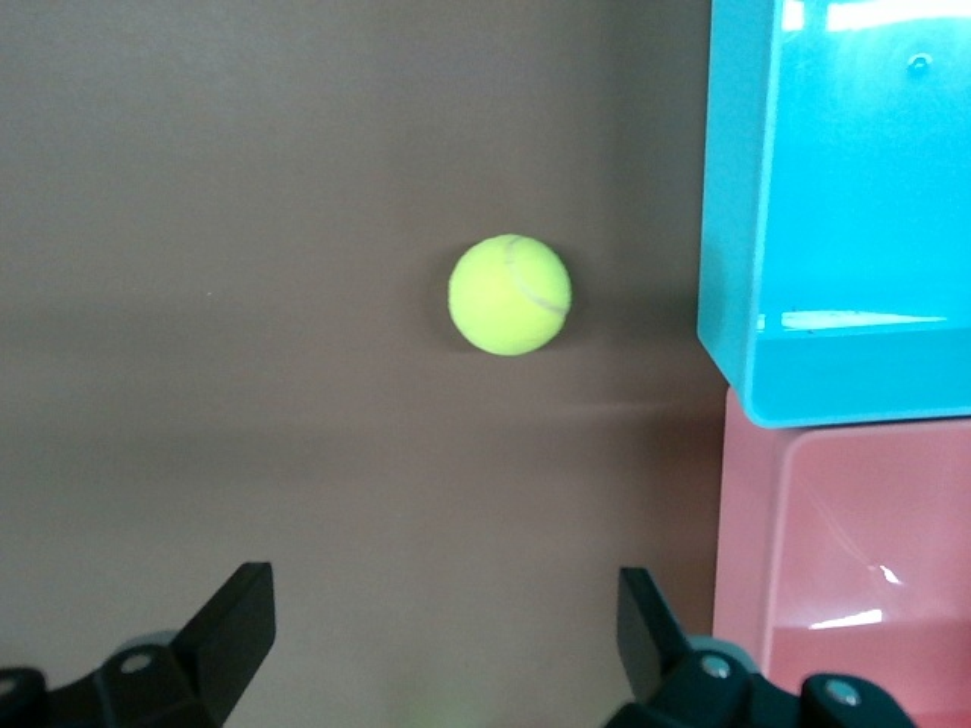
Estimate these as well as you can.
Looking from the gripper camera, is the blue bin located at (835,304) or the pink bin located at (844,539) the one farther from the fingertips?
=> The pink bin
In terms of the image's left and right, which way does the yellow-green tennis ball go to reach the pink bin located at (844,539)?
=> Right
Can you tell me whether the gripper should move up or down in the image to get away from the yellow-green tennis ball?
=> Down
